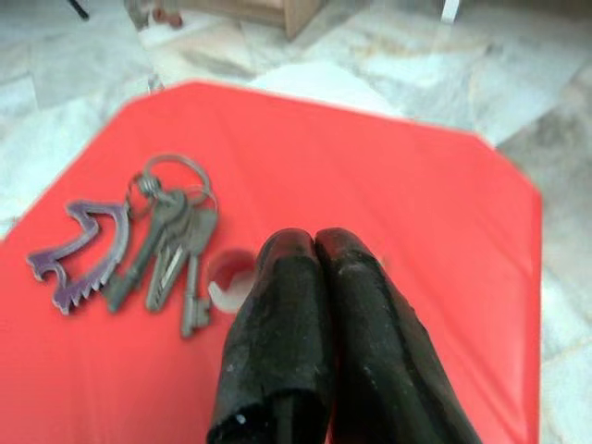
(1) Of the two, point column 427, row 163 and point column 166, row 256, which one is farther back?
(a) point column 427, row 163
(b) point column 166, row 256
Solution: (a) point column 427, row 163
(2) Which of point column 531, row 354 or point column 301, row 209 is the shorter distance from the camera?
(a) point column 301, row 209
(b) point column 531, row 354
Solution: (b) point column 531, row 354
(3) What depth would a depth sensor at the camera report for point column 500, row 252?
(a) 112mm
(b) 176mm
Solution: (b) 176mm
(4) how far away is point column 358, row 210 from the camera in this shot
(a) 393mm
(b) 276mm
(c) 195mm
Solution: (c) 195mm
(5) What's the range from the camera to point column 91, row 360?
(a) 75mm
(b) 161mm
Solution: (b) 161mm
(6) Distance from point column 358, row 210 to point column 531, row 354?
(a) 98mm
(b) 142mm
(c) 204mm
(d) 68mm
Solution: (a) 98mm
